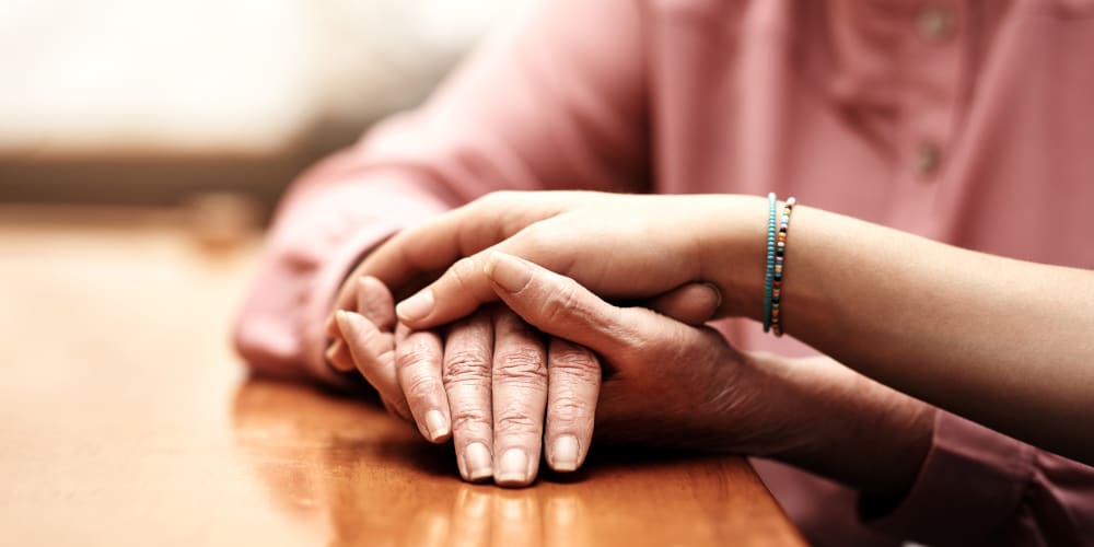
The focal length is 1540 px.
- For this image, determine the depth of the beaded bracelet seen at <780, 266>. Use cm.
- Roughly 61.9 cm from the viewpoint.
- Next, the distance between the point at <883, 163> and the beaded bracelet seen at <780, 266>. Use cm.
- My estimate is 25.2 cm.
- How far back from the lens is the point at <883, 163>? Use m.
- Approximately 0.847 m.
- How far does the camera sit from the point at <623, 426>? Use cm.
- The point at <623, 426> sits about 62.0 cm away.
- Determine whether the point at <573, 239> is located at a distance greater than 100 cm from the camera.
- No
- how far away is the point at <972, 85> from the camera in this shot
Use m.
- Estimated at 0.811 m.
